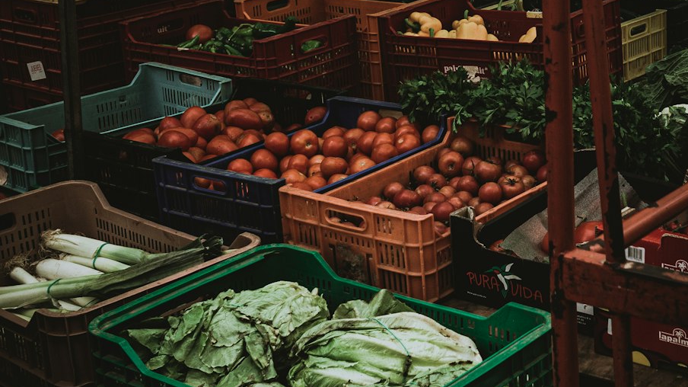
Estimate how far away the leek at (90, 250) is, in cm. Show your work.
Endpoints: (41, 237), (143, 260)
Actual size ≈ 36.4 cm
Size in pixels = √((143 - 41)² + (260 - 237)²) = 105 px
Focal length ≈ 1080 px
Depth = focal length · actual size / size in pixels = 1080 · 36.4 / 105 = 374.4 cm
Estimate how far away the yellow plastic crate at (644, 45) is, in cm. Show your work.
Endpoints: (664, 10), (625, 80)
Actual size ≈ 42.1 cm
Size in pixels = √((664 - 625)² + (80 - 10)²) = 80 px
Depth = focal length · actual size / size in pixels = 1080 · 42.1 / 80 = 568.4 cm
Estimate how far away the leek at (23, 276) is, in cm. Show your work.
Endpoints: (11, 266), (34, 283)
Actual size ≈ 9.8 cm
Size in pixels = √((34 - 11)² + (283 - 266)²) = 29 px
Depth = focal length · actual size / size in pixels = 1080 · 9.8 / 29 = 365.0 cm
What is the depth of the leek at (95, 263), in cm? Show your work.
Endpoints: (61, 257), (130, 266)
Actual size ≈ 23.5 cm
Size in pixels = √((130 - 61)² + (266 - 257)²) = 70 px
Depth = focal length · actual size / size in pixels = 1080 · 23.5 / 70 = 362.6 cm
